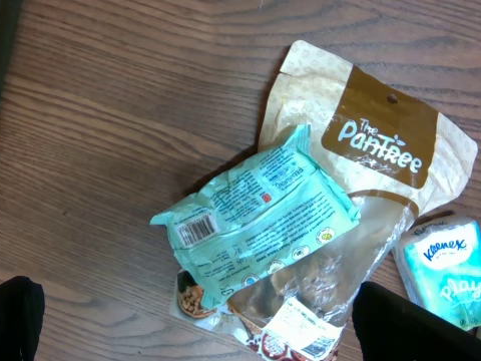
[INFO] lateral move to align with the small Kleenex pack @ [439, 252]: Right: 0.169 metres
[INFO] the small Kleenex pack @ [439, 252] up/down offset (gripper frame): Down: 0.068 metres
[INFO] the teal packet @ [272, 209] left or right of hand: Right
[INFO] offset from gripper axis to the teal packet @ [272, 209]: Right: 0.052 metres and down: 0.038 metres
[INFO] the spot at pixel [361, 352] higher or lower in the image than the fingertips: Lower
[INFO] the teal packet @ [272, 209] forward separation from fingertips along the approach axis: 0.114 metres
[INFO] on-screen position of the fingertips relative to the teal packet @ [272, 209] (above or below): Below
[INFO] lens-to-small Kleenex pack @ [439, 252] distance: 0.221 metres
